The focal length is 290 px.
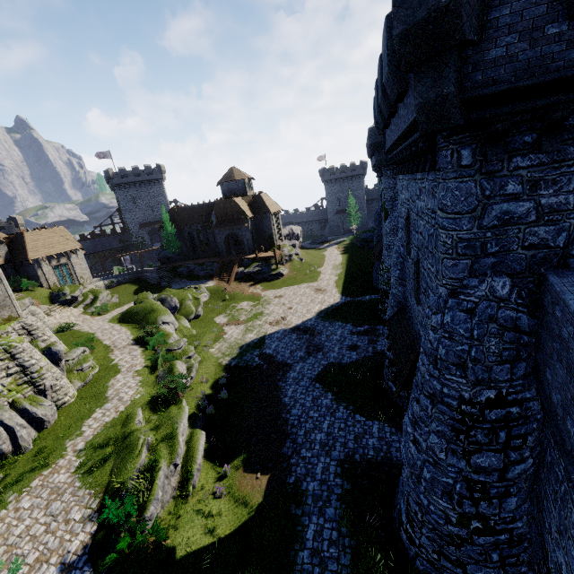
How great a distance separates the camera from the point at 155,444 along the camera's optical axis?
14062mm

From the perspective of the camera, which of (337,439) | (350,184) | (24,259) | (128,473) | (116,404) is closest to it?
(128,473)

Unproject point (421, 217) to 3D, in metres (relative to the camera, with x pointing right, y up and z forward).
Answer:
(4.56, 2.35, 9.70)

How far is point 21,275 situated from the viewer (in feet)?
118

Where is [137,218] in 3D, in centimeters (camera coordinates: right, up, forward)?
(-3306, 1519, 6353)

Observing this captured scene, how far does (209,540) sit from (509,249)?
14.7m

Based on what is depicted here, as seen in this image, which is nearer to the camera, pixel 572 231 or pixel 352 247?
pixel 572 231

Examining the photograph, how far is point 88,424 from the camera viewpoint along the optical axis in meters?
16.4

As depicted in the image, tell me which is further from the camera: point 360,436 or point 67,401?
point 67,401

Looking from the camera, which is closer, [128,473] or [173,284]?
[128,473]

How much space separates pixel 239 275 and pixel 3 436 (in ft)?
101

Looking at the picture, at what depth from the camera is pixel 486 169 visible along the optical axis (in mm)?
6449

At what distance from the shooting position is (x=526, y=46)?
5.27 meters

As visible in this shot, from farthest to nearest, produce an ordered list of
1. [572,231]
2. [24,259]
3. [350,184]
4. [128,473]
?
1. [350,184]
2. [24,259]
3. [128,473]
4. [572,231]

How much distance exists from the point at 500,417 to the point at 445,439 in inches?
62.9

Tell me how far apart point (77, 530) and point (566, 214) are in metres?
18.8

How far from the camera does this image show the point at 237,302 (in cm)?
3753

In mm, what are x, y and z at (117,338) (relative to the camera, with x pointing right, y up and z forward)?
(-15360, -4661, 25938)

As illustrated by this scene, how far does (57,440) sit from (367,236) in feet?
182

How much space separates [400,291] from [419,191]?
703 centimetres

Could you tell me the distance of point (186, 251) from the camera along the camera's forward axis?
53.0m

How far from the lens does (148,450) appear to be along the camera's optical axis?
1373 centimetres

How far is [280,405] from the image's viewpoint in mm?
18781
